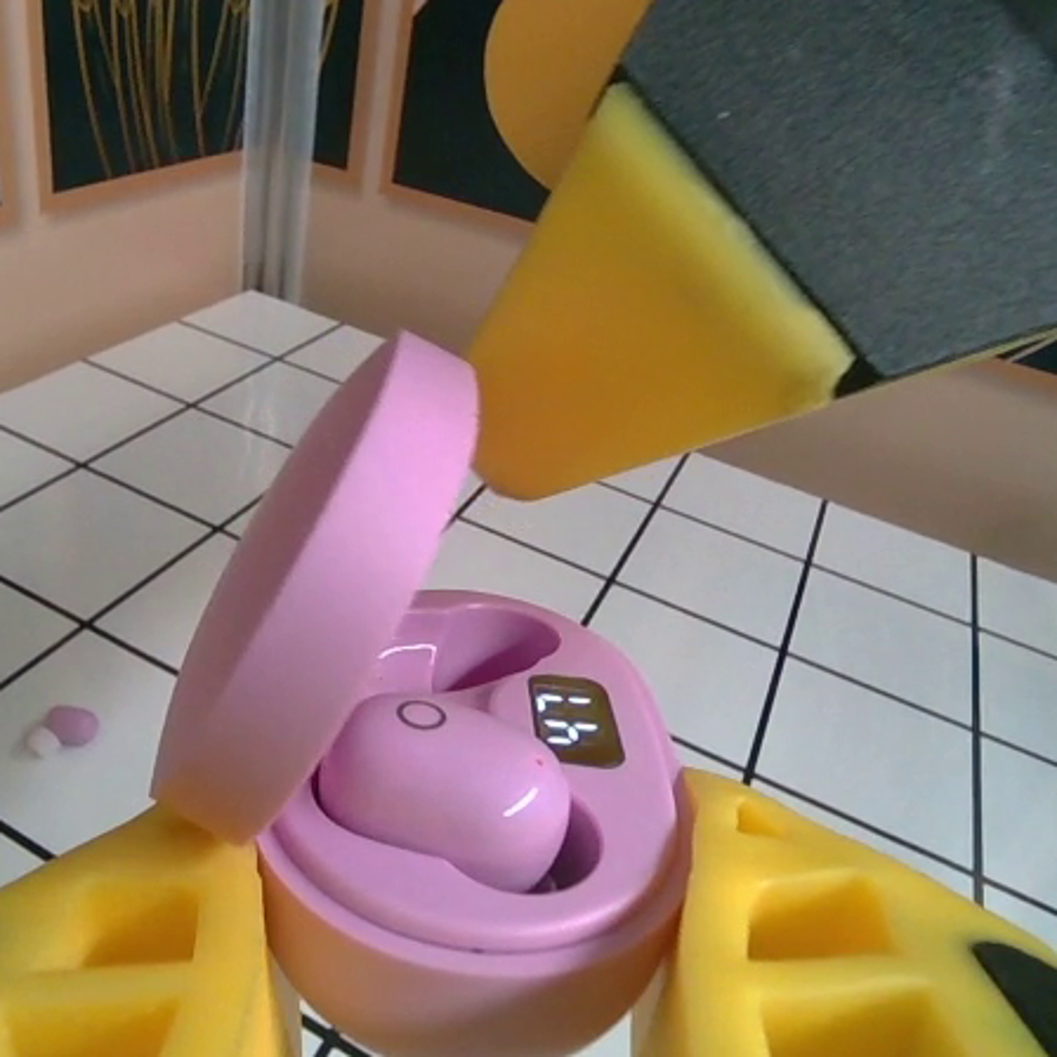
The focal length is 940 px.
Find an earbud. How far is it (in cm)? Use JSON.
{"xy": [425, 772], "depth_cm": 7.2}
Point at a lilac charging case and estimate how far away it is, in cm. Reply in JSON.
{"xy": [425, 961], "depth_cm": 6.7}
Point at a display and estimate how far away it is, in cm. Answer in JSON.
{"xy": [572, 720], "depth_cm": 9.2}
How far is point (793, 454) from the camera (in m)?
0.718
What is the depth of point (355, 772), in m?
0.073
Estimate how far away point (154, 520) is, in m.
0.515
